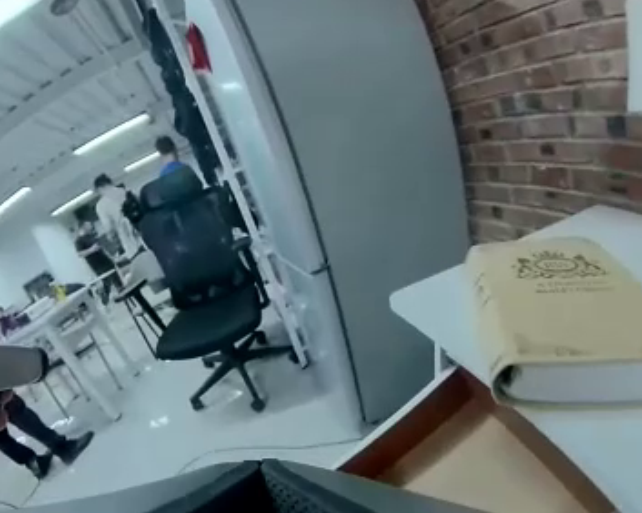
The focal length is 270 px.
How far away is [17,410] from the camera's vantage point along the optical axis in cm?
69.2

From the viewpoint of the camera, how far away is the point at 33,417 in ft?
2.537

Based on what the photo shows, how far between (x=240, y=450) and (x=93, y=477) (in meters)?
0.863

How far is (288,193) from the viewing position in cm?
65.5

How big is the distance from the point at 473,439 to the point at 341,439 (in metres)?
0.716

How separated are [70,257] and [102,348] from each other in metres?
2.567

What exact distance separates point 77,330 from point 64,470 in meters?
0.894

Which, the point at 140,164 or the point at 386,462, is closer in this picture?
the point at 386,462

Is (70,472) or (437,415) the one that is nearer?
(437,415)

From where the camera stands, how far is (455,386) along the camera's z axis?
0.390 metres

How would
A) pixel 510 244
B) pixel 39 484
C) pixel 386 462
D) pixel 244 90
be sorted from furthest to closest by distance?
1. pixel 39 484
2. pixel 244 90
3. pixel 386 462
4. pixel 510 244

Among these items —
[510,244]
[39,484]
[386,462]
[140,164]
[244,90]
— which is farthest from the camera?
[140,164]

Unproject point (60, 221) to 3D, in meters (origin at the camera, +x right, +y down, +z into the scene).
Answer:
(-3.996, -0.814, 3.267)

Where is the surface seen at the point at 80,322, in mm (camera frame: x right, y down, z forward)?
(-1612, 371, 1391)

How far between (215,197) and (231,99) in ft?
2.417

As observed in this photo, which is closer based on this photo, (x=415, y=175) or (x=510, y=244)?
(x=510, y=244)

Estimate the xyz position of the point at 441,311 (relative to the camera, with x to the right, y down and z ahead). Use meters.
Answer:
(0.143, 0.060, 0.316)

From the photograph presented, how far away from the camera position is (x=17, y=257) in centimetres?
273.0

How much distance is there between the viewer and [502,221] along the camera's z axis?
82.0cm

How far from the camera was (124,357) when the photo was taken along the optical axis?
1613 millimetres

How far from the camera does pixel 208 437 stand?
3.305 feet

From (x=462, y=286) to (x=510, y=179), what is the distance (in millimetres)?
599

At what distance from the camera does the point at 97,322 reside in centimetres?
147.1
